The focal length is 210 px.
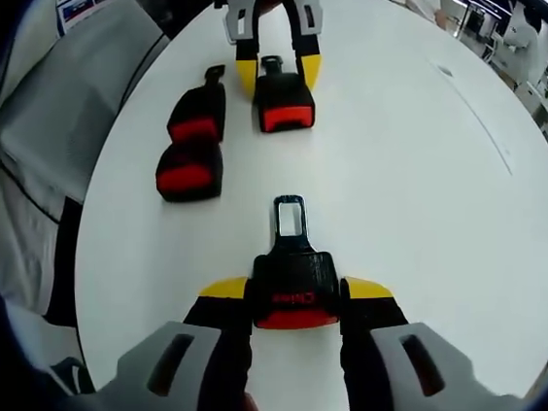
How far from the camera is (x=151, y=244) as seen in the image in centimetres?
14.9

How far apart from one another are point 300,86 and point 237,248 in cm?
15.6

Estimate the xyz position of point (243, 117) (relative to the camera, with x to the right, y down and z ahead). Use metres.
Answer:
(-0.033, -0.092, 0.201)

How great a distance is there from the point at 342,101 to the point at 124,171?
0.26 m

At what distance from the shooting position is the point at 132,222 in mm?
157

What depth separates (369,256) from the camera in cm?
14.0

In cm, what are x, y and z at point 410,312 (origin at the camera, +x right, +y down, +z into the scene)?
(10.4, 8.6, 11.9)

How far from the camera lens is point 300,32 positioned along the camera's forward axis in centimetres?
15.1

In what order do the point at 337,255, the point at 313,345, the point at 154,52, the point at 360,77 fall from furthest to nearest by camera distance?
1. the point at 154,52
2. the point at 360,77
3. the point at 337,255
4. the point at 313,345

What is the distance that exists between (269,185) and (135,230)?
0.420 feet

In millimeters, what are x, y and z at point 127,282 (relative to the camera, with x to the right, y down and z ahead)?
(-125, 67, 134)

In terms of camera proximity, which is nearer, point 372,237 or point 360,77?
point 372,237

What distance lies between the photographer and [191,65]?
0.877ft

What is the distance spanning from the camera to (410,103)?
0.682 ft

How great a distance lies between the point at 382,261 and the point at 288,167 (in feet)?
0.36

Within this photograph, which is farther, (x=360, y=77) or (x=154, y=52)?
(x=154, y=52)

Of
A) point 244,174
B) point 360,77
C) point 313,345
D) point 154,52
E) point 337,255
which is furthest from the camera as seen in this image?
point 154,52

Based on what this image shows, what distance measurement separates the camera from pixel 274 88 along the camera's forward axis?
174 mm

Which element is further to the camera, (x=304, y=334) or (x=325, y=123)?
(x=325, y=123)

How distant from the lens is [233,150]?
184 millimetres

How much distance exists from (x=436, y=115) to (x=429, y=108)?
14 millimetres

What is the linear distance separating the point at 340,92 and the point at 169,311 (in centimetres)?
28.4

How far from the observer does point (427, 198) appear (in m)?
0.16
